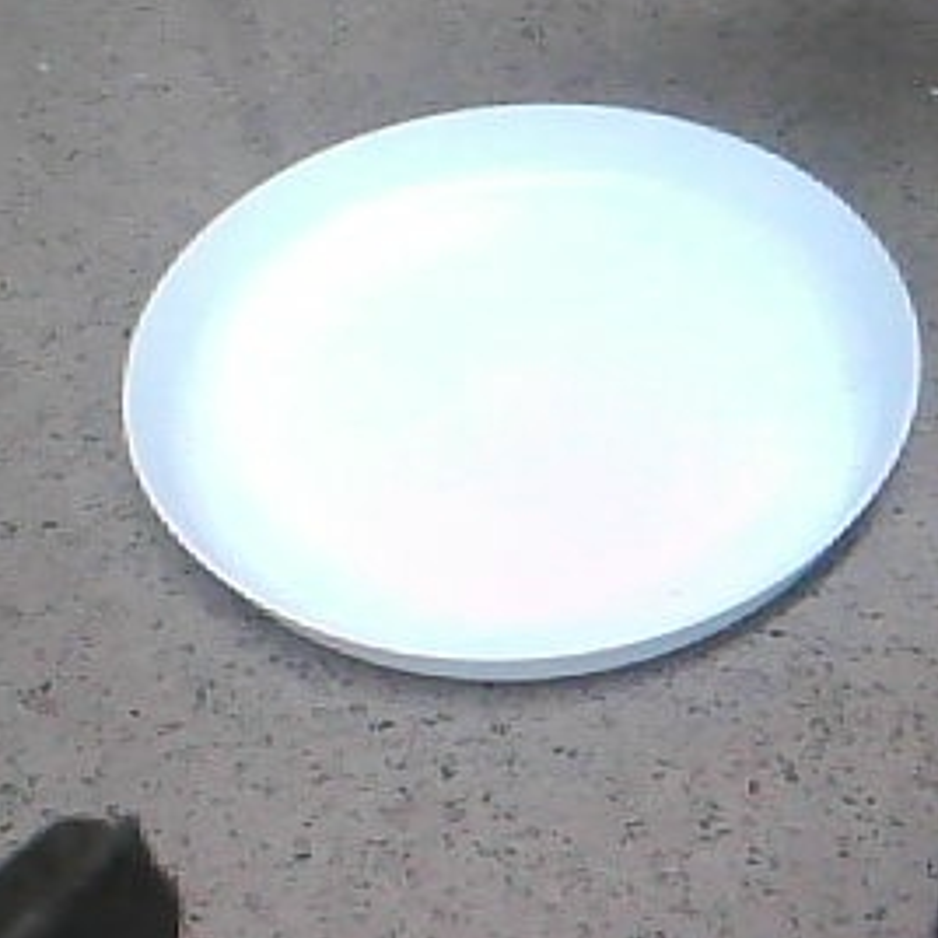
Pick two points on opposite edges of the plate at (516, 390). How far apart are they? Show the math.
Physical span ≈ 18.1 cm
Opposite edges: (124, 392), (918, 392)
Span in the image = 918 − 124 = 794 px
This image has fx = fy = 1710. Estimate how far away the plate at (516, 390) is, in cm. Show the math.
Depth = focal length × physical span ÷ span in the image = 1710 × 18.1 ÷ 794 = 39.0 cm
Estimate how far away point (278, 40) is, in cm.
52.1
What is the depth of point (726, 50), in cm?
50.2
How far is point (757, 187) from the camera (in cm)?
43.6
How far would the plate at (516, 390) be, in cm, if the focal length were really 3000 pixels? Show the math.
Depth = focal length × physical span ÷ span in the image = 3000 × 18.1 ÷ 794 = 68.4 cm
